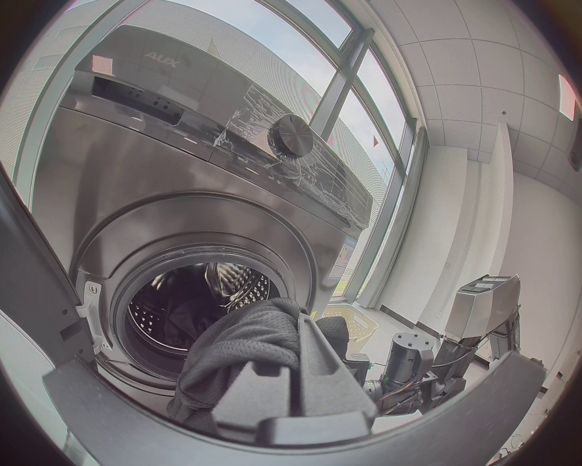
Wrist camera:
[request] Less than 77 cm from the camera: is that where point column 379, row 196 is? (Y/N)
[reply] N
[request] In the actual world, point column 332, row 205 is how far from point column 381, row 233?
[reply] 201.6 cm
[request] Say the depth of point column 229, row 290.
[reply] 55.2 cm
[request] What's the distance between point column 379, row 196 and point column 251, row 152?
[reply] 201.8 cm
